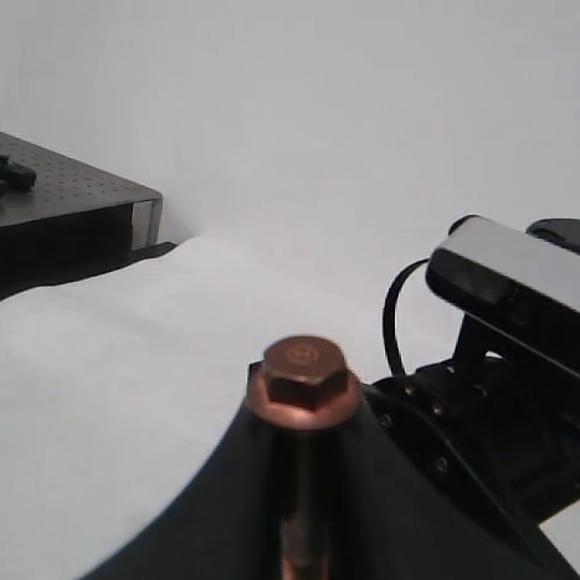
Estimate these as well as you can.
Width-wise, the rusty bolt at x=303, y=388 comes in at 0.019 m.
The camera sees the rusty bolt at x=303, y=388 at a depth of 0.098 m.
